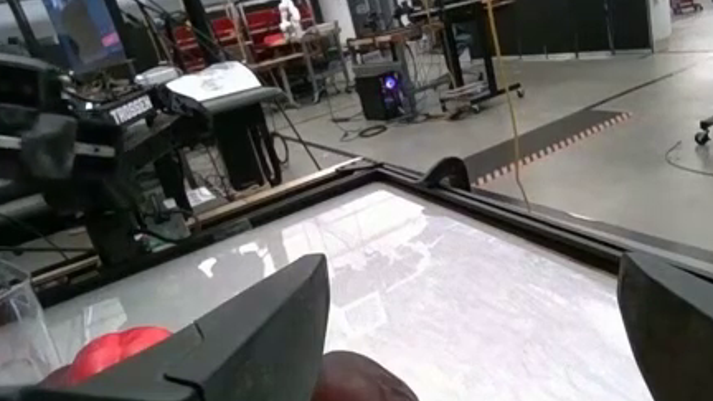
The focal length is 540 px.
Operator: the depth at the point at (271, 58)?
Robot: Roughly 594 centimeters.
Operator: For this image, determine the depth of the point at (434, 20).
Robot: Roughly 497 centimeters.
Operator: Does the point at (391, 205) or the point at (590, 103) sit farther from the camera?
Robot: The point at (590, 103).
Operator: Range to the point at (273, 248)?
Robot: Roughly 68 centimeters.
